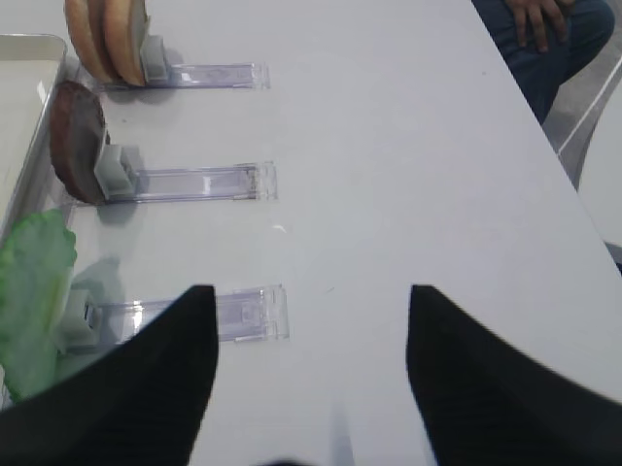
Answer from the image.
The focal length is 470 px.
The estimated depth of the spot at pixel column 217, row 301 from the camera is 34.7 cm.
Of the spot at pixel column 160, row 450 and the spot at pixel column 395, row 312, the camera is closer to the spot at pixel column 160, row 450.
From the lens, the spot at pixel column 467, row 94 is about 50.9 cm away.
